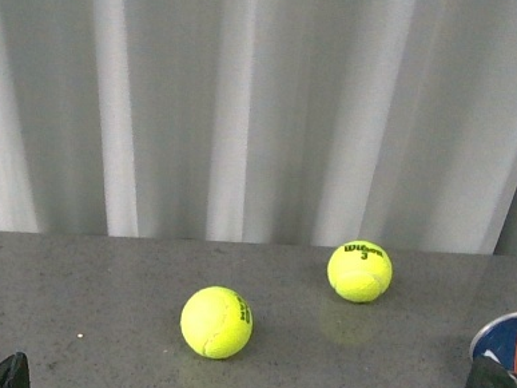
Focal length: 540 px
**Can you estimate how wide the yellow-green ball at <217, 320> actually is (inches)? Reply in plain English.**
In reality, the yellow-green ball at <217, 320> is 2.6 in wide.

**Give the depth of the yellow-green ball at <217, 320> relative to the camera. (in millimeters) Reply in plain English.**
The z-distance from the camera to the yellow-green ball at <217, 320> is 480 mm.

